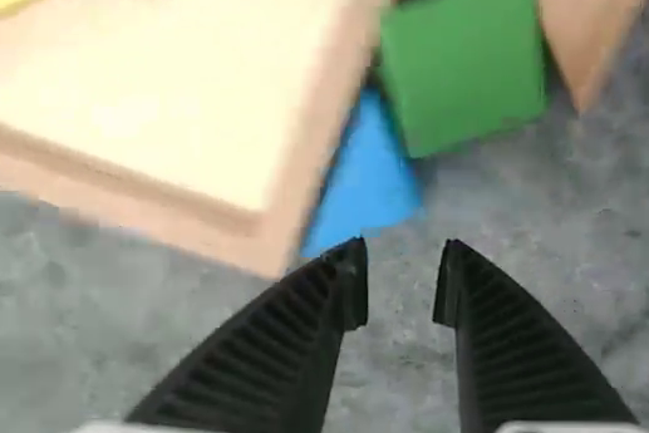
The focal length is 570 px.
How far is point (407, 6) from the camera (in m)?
0.128
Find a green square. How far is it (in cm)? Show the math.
Location: (460, 69)
Endpoints: (386, 87), (541, 43)
Apparent size = sqrt((541 - 386)^2 + (87 - 43)^2) = 161 px
Real size ≈ 3.7 cm
Depth = focal length * real size / apparent size = 570 * 3.7 / 161 = 13.1 cm
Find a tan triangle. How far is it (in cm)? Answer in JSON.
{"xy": [591, 0], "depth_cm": 12.8}
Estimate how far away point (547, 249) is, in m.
0.156
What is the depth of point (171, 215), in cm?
14.4
